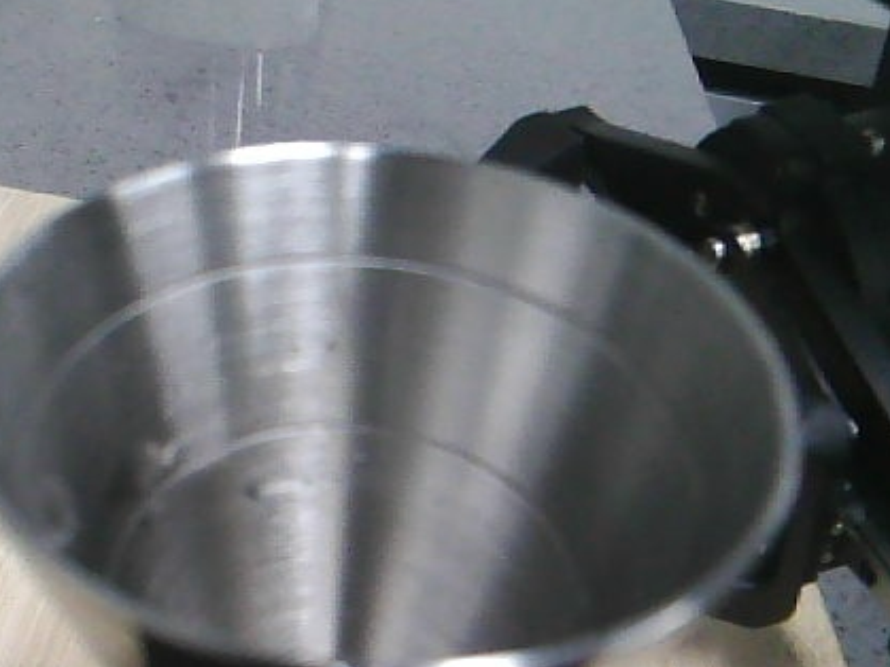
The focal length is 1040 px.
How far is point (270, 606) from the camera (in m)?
0.122
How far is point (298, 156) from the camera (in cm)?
9.8
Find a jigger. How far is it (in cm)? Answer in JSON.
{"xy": [364, 436], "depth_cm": 11.6}
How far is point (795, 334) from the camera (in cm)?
19.4
